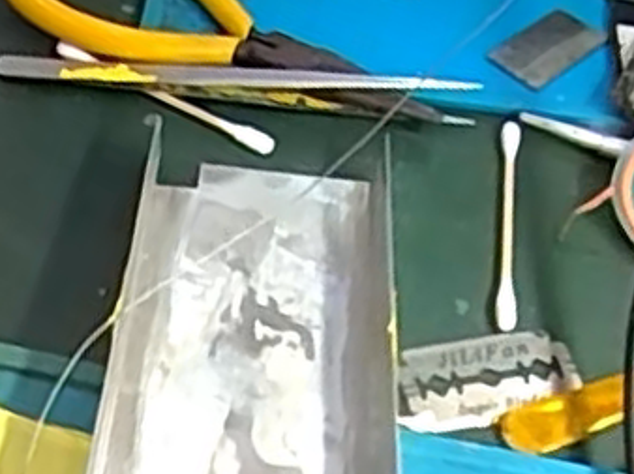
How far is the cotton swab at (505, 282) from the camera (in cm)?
30.5
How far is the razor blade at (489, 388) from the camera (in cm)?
26.9
